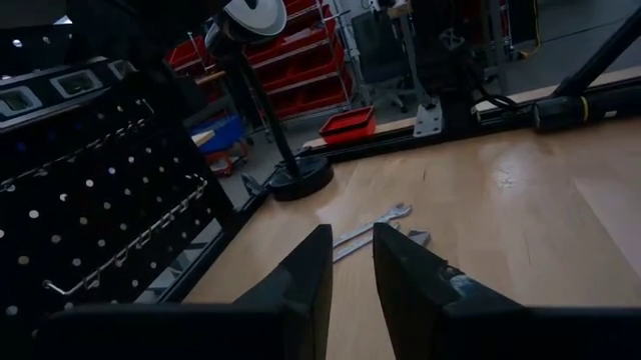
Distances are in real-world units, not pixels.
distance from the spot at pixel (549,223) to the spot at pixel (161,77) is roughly 431 mm
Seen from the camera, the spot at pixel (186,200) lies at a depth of 485 mm.
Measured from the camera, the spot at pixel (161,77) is 337 mm away.
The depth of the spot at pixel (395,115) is 3320 mm.
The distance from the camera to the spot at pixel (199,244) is 508 mm.
